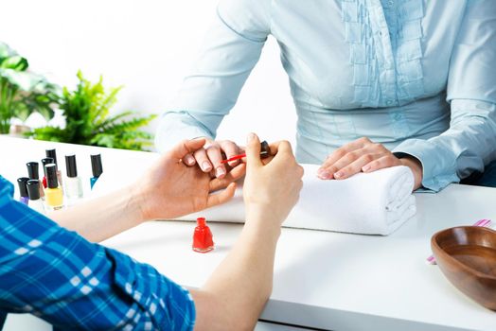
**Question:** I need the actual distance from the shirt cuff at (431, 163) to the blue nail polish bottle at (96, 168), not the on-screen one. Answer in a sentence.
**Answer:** The real-world distance between the shirt cuff at (431, 163) and the blue nail polish bottle at (96, 168) is approximately 0.56 meters.

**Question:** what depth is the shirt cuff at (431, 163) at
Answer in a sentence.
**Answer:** The depth of the shirt cuff at (431, 163) is 1.67 meters.

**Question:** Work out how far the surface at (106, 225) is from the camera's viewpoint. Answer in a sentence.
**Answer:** The estimated depth of the surface at (106, 225) from the camera is 1.51 meters.

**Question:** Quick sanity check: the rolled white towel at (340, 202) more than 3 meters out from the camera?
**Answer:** No

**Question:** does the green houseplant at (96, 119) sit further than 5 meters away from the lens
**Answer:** No

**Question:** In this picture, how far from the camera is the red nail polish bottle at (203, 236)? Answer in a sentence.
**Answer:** The depth at the red nail polish bottle at (203, 236) is 1.46 meters.

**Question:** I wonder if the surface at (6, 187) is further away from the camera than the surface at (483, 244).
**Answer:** No

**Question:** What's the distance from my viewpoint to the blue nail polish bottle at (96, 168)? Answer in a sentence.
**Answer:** The range from the camera to the blue nail polish bottle at (96, 168) is 1.69 meters.

